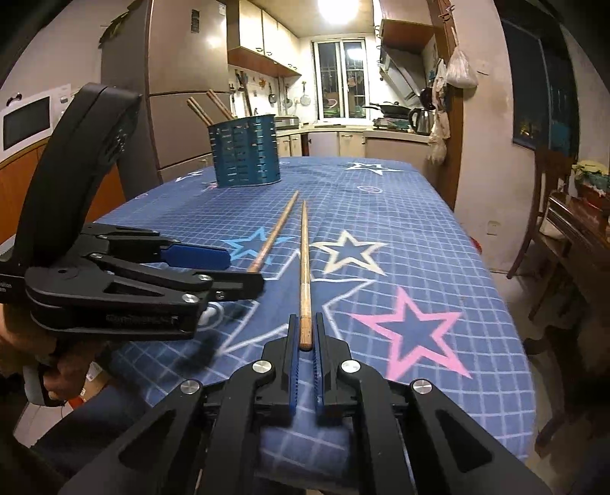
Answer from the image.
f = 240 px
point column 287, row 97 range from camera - 284.2 cm.
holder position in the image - column 244, row 152
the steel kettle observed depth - 127.4 cm.
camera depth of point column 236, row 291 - 13.1 cm.
